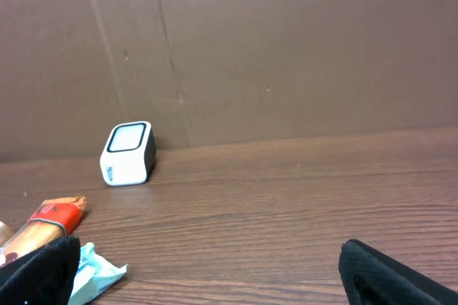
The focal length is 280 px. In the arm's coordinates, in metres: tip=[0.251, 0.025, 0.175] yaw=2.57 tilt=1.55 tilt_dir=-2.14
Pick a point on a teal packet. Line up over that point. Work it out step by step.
Teal packet: pixel (97, 274)
Going straight down, the gripper lands: below the image
Offset right in the image ≈ -0.150 m
Offset up in the image ≈ 0.141 m
Image right, in the arm's axes = (cos(yaw), sin(yaw)) = (cos(2.57), sin(2.57)) = (-0.841, 0.541)
Image up, in the arm's axes = (-sin(yaw), cos(yaw)) = (-0.541, -0.841)
Move = offset right × image right + offset up × image up = -0.150 × (-0.841, 0.541) + 0.141 × (-0.541, -0.841) = (0.050, -0.200) m
Target = tip + move = (0.251, 0.025) + (0.050, -0.200) = (0.301, -0.175) m
Distance to move = √(0.050² + (-0.200)²) = 0.206 m
Lined up already (within 0.02 m)? 0.206 ≥ 0.02, so no
